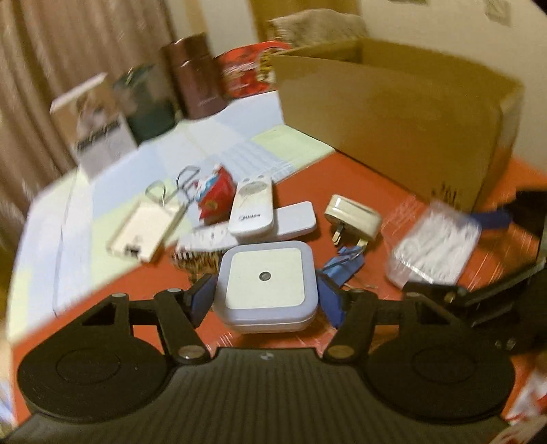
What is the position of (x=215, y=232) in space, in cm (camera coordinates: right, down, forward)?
(-5.2, 1.5, 25.4)

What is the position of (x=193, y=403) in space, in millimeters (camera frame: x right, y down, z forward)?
(-15, 39, 42)

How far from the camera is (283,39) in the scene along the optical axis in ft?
1.914

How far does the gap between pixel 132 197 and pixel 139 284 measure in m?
0.174

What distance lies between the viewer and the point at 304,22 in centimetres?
59.3

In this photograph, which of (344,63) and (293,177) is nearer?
(344,63)

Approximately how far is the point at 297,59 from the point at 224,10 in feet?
1.998

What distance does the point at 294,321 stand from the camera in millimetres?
131

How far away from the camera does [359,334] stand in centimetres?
6.8

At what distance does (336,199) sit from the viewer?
20.5cm

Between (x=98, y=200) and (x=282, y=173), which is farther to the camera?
(x=98, y=200)

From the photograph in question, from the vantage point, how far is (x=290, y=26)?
573 millimetres

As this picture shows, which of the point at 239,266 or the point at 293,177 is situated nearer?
the point at 239,266

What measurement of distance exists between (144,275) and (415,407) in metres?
0.266

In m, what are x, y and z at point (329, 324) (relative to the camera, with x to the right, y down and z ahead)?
(0.047, 0.080, 0.175)

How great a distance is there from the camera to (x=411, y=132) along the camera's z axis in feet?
0.680

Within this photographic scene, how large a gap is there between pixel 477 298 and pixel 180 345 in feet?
0.453

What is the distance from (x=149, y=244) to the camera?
0.273 m

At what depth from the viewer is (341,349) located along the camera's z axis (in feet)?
0.200

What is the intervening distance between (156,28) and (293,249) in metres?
1.477

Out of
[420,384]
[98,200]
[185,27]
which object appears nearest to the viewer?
[420,384]

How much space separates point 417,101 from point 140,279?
12.65 inches

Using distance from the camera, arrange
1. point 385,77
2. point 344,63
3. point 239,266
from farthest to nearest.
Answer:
point 344,63, point 385,77, point 239,266
